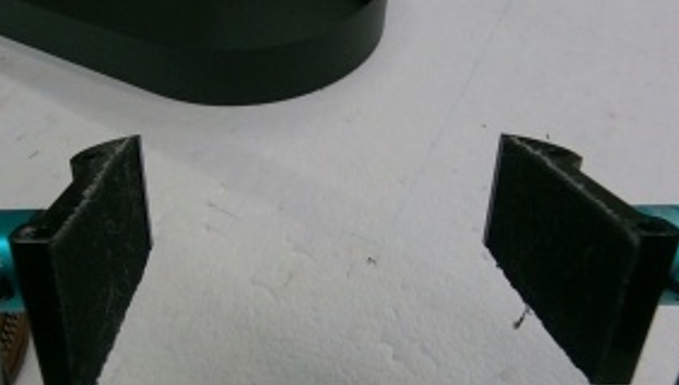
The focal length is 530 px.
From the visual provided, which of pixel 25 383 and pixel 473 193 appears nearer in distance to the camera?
pixel 25 383

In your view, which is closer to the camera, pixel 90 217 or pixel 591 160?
pixel 90 217

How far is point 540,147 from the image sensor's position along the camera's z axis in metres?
0.10

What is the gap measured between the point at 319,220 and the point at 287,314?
1.57 inches

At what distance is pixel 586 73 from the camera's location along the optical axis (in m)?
0.26

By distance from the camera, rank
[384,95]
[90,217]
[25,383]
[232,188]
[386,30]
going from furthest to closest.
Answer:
1. [386,30]
2. [384,95]
3. [232,188]
4. [25,383]
5. [90,217]

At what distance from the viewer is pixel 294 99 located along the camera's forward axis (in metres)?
0.24

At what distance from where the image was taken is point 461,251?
18.6 centimetres

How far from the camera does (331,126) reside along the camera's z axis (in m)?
0.23

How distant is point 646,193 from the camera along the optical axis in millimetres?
209

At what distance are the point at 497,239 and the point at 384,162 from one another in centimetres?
9.7

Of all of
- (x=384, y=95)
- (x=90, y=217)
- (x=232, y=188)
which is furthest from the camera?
(x=384, y=95)

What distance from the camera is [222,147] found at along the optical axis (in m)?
0.22

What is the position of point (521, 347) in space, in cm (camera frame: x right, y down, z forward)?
(5.4, 4.7, 16.3)

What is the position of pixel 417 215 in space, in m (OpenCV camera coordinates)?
(0.028, 0.008, 0.196)

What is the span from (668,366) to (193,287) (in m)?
0.14

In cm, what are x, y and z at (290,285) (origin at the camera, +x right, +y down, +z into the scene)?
(-1.7, 3.1, 17.3)

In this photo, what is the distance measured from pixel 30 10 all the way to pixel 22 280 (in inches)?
8.93

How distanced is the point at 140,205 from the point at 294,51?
0.14 meters

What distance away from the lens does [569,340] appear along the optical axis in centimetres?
9.3

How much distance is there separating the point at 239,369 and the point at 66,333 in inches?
3.54

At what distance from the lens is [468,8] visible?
0.979ft

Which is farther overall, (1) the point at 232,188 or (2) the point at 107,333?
(1) the point at 232,188
